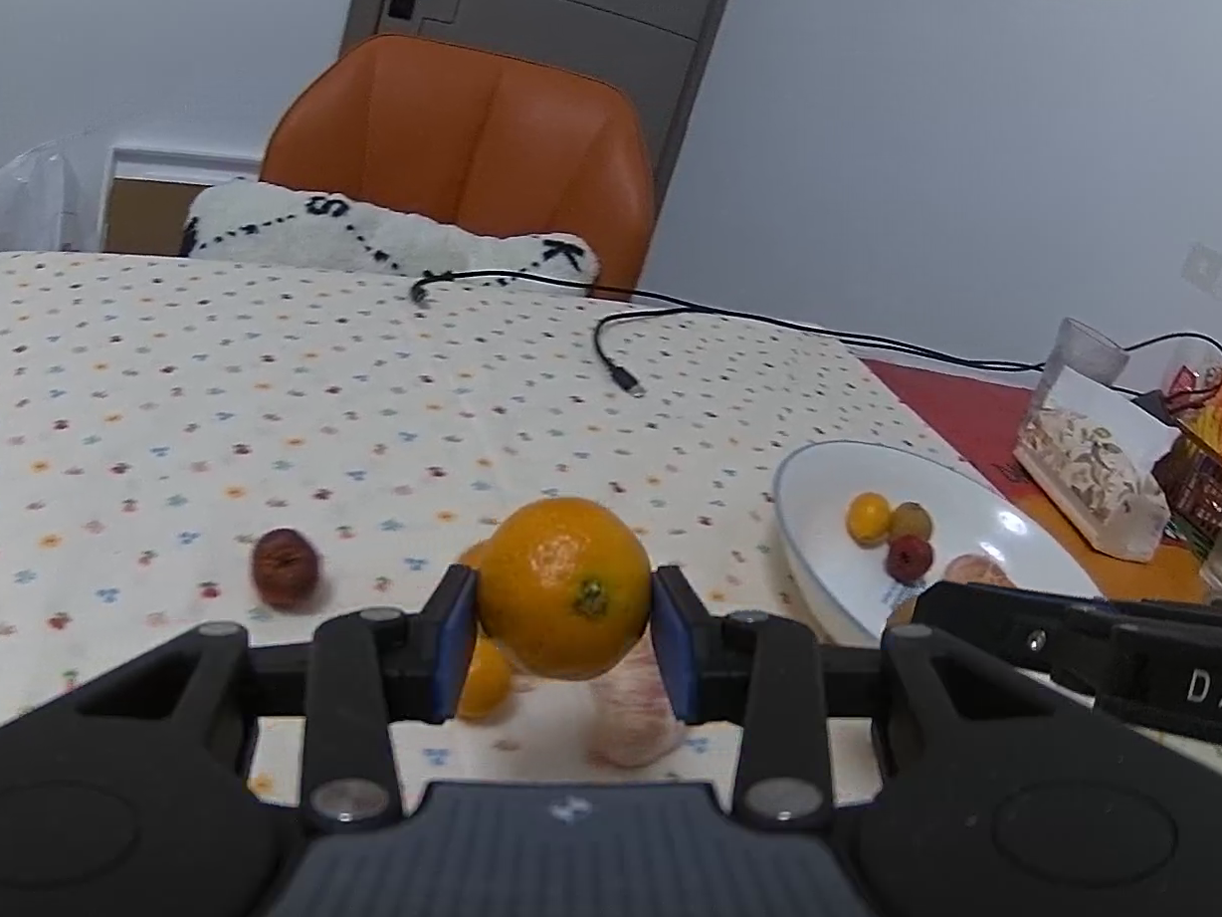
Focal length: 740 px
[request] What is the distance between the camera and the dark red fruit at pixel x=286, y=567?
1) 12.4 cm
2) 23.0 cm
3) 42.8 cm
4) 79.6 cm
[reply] 2
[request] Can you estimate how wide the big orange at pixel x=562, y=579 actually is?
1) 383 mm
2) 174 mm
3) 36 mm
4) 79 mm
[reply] 3
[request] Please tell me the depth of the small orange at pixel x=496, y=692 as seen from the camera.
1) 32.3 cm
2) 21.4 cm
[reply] 2
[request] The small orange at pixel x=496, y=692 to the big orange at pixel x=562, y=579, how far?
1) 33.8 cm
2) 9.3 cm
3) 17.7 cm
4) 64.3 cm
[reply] 2
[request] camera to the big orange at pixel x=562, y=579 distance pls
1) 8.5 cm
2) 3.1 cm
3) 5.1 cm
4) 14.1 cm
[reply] 4
